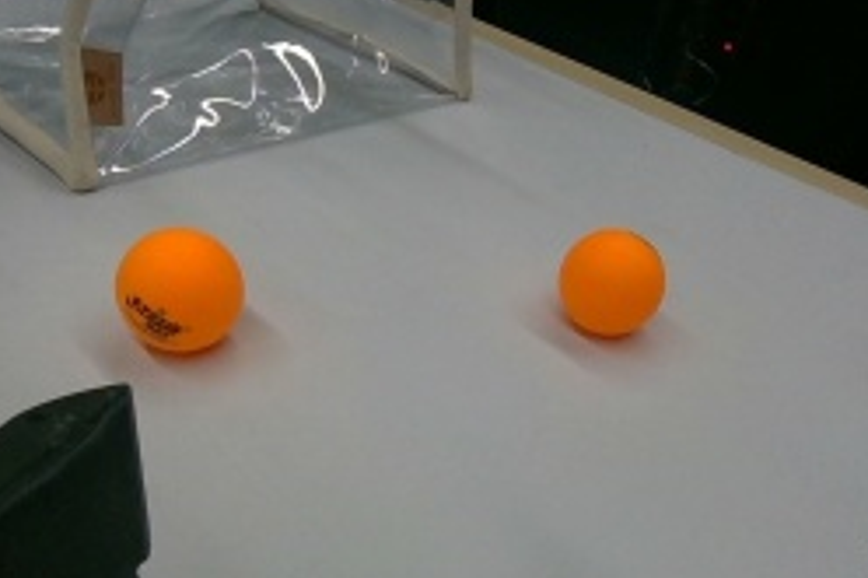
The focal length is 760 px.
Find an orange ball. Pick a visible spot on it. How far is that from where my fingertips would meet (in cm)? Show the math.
Where the fingertips would meet: pixel (507, 411), depth ≈ 11.2 cm
Orange ball: pixel (176, 285), depth ≈ 23.2 cm
Ahead = object depth - fingertip depth = 23.2 - 11.2 = 12.0 cm
Right of the fingertips ≈ -9.1 cm
Down from the fingertips ≈ -3.1 cm
Straight-line distance = √(ahead² + right² + down²) = √(12.0² + (-9.1)² + (-3.1)²) = 15.4 cm
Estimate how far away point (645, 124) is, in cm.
48.9
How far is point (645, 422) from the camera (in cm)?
26.2
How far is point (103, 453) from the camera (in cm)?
7.4
